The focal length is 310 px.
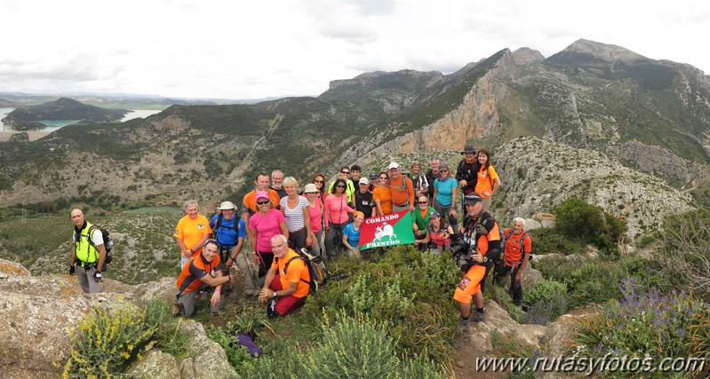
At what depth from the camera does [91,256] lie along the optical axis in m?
7.02

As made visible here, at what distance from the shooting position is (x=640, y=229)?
17.5 meters

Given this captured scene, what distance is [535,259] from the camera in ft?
36.2

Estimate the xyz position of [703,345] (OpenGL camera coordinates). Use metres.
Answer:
(3.80, -1.71, -3.36)

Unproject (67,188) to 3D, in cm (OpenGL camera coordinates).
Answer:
(-7171, 22, -7669)

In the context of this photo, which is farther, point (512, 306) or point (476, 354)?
point (512, 306)

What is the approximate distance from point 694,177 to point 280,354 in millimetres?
101735

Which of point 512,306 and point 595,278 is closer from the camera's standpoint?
point 512,306

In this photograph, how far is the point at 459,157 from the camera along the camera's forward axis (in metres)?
34.0

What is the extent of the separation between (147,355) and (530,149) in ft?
105

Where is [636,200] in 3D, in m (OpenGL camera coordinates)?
(17.48, -0.66, -19.11)

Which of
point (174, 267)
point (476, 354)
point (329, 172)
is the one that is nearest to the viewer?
point (476, 354)

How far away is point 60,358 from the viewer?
343 cm

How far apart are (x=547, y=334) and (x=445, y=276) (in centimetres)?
185

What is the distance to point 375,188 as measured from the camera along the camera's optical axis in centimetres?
831

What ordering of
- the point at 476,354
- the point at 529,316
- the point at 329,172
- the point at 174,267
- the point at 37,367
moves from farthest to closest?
the point at 329,172
the point at 174,267
the point at 529,316
the point at 476,354
the point at 37,367

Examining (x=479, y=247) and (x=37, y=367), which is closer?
(x=37, y=367)

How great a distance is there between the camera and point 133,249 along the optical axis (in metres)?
33.1

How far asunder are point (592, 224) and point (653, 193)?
387 inches

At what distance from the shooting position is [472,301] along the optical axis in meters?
6.02

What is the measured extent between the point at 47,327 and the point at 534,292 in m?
9.13

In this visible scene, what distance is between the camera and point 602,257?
12.4m

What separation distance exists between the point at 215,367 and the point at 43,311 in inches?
82.4
